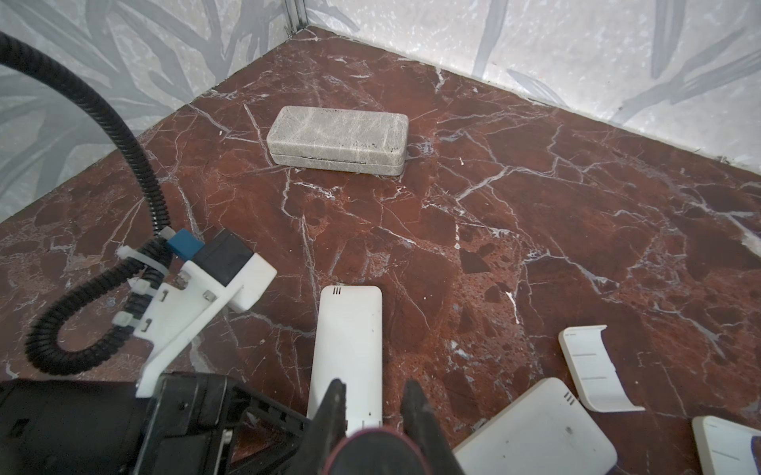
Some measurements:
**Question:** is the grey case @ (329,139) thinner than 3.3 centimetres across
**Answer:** nope

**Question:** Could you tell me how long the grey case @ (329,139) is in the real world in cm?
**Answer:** 16.0 centimetres

